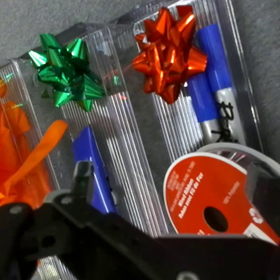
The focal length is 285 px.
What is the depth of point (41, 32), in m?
0.32
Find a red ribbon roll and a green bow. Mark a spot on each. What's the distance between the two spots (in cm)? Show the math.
Red ribbon roll: at (193, 190), depth ~ 20.9 cm
Green bow: at (68, 76), depth ~ 22.0 cm
Gap in the image plane ~ 12.8 cm
Depth gap = 22.0 - 20.9 = 1.1 cm
Straight-line distance = sqrt(gap in the image plane**2 + depth gap**2) = sqrt(12.8**2 + 1.1**2) = 12.8 cm
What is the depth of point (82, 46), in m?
0.21
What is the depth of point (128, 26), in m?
0.24
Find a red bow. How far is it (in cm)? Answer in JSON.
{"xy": [170, 55], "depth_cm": 20.2}
